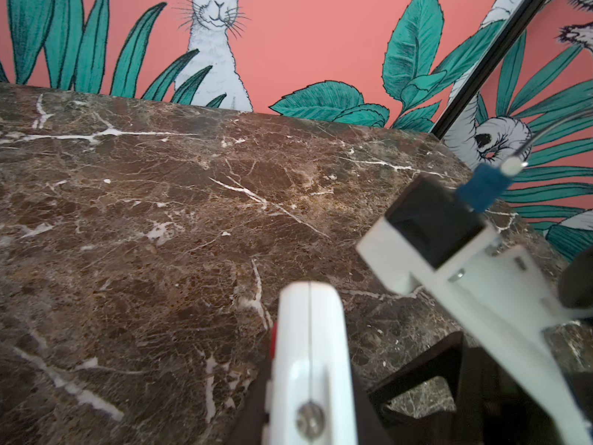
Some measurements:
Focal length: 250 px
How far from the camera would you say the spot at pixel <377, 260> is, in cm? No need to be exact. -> 11 centimeters
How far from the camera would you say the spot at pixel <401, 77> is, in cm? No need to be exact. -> 58 centimeters
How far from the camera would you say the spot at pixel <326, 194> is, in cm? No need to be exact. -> 38 centimeters
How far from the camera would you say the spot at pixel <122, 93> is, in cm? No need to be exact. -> 40 centimeters
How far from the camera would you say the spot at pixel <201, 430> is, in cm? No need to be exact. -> 18 centimeters
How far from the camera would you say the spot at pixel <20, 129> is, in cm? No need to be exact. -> 28 centimeters
